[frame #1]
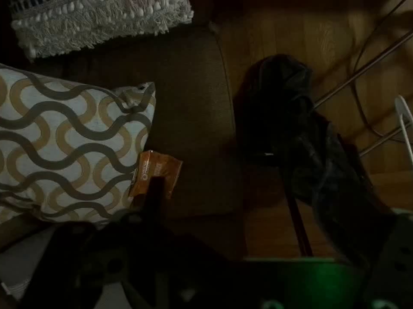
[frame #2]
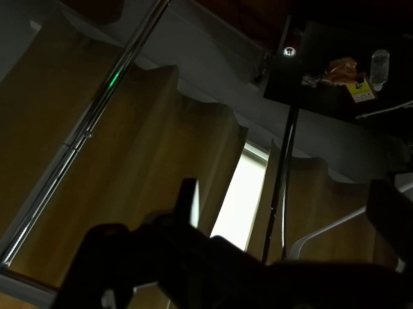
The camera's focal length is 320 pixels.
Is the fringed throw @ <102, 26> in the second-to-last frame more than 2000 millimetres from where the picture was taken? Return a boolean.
False

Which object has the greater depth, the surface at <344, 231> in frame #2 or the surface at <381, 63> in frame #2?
The surface at <344, 231> in frame #2.

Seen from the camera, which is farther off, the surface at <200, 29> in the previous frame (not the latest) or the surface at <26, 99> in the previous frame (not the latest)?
The surface at <200, 29> in the previous frame (not the latest).

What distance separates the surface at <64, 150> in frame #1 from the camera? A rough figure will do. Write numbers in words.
Seven hundred fifty-three millimetres.

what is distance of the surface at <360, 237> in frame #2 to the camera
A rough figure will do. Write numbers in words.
One thousand five hundred twenty-one millimetres.

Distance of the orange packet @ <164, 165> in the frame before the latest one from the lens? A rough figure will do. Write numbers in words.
Eight hundred eighty-seven millimetres.

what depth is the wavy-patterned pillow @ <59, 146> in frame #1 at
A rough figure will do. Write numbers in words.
Seven hundred forty-seven millimetres.

